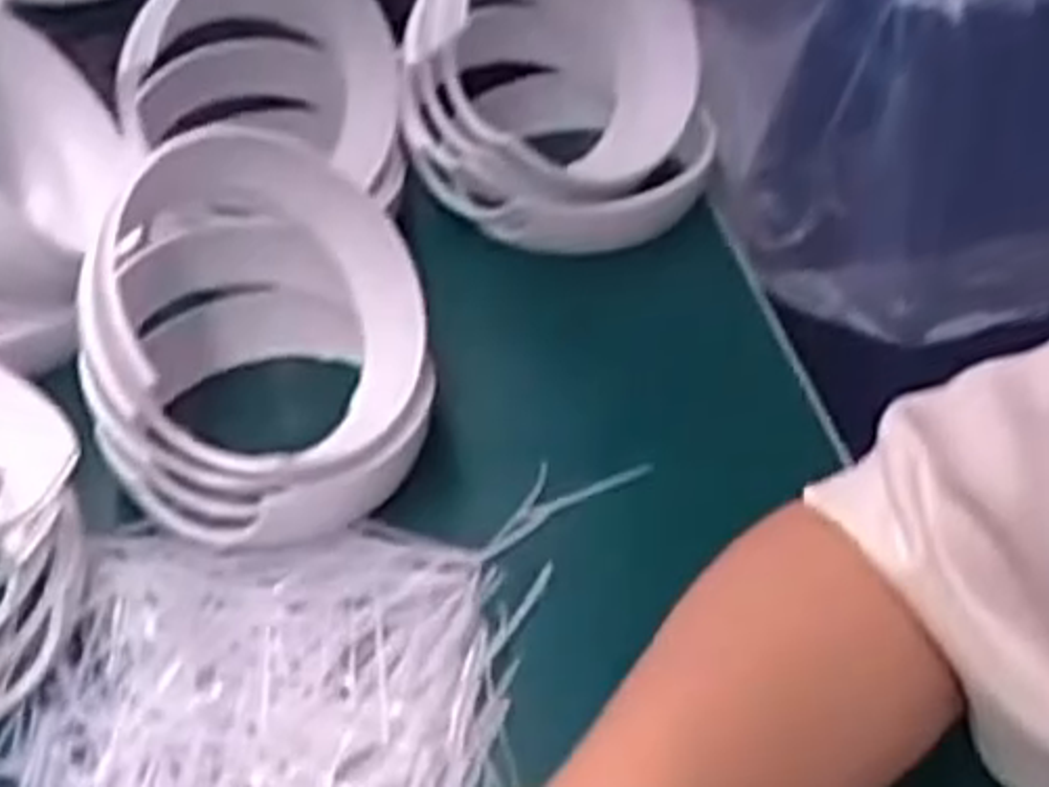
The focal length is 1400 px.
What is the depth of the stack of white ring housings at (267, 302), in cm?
48.0
